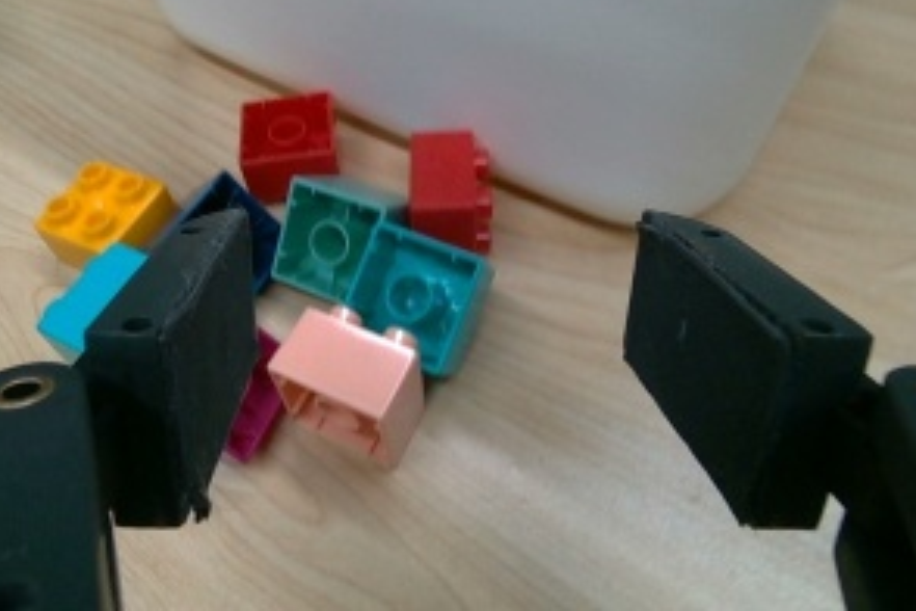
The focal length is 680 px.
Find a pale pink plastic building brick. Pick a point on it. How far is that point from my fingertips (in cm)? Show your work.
Where the fingertips would meet: pixel (441, 276), depth ~ 11.2 cm
Pale pink plastic building brick: pixel (347, 369), depth ~ 15.8 cm
Ahead = object depth - fingertip depth = 15.8 - 11.2 = 4.6 cm
Right of the fingertips ~ -1.8 cm
Down from the fingertips ~ 2.4 cm
Total distance = sqrt(ahead**2 + right**2 + down**2) = sqrt(4.6**2 + (-1.8)**2 + 2.4**2) = 5.5 cm
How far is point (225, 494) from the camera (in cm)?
17.4
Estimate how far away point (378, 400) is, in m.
0.152
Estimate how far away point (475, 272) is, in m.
0.178
